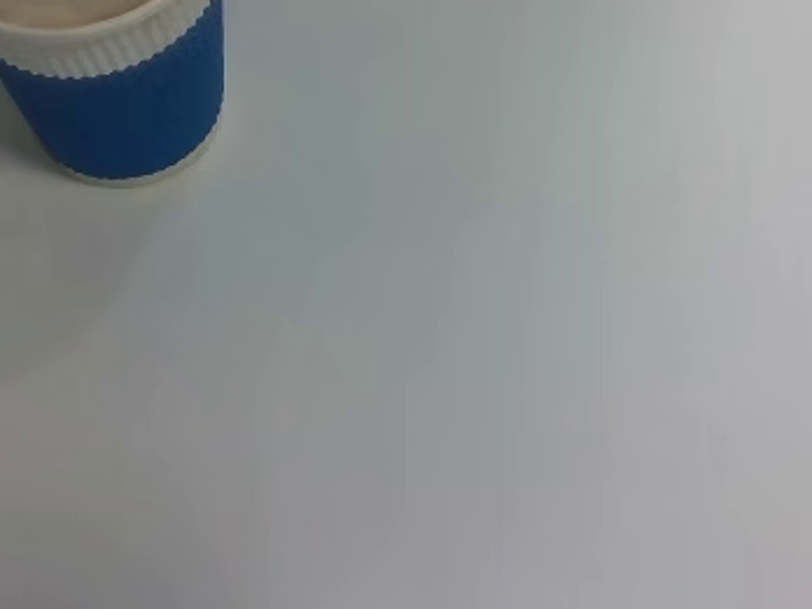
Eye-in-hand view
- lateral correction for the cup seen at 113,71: left
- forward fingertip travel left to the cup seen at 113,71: 223 mm
